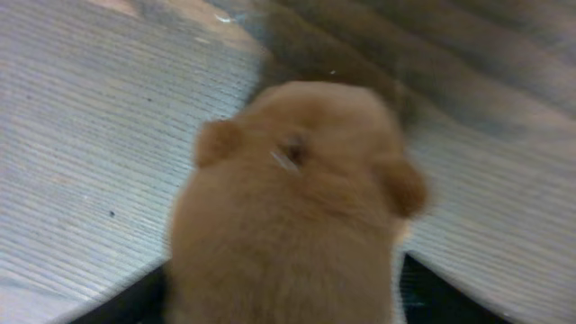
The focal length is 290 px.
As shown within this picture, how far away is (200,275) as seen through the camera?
0.230 ft

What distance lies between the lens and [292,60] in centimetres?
12.1

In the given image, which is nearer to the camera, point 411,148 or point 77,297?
point 411,148

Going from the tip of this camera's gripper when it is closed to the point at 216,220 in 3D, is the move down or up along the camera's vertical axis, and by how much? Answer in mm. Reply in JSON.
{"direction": "up", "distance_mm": 19}

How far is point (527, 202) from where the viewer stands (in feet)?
0.421

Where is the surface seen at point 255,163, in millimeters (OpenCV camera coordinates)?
(-10, 0, 80)

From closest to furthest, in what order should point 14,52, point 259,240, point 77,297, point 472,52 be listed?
1. point 259,240
2. point 472,52
3. point 14,52
4. point 77,297

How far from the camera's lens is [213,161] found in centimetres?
8.5

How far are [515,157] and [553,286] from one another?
0.239 ft

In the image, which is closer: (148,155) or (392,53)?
(392,53)

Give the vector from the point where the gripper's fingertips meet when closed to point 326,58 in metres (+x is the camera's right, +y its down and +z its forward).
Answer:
(0.016, -0.076, 0.024)

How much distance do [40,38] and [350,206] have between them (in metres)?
0.156

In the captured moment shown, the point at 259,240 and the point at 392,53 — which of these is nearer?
the point at 259,240

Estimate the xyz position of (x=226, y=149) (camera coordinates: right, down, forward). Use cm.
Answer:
(-1.8, -0.4, 8.4)

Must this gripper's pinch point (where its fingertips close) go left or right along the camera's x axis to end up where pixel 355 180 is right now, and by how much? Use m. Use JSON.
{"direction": "right", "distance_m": 0.018}

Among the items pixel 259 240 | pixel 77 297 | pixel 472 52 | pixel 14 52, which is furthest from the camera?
pixel 77 297

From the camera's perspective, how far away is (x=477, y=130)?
0.396 ft

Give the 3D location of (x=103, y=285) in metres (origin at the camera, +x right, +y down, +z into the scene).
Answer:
(-0.117, 0.078, 0.182)

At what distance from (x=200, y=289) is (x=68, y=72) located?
0.128 m

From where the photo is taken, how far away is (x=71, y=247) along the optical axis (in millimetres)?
174

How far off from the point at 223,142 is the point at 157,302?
4.5 cm

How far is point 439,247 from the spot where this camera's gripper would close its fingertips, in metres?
0.088

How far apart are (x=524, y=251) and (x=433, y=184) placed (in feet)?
0.185

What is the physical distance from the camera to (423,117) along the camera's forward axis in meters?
0.122

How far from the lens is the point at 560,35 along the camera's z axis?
106 mm

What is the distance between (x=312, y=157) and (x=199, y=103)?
75mm

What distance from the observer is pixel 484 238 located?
5.39 inches
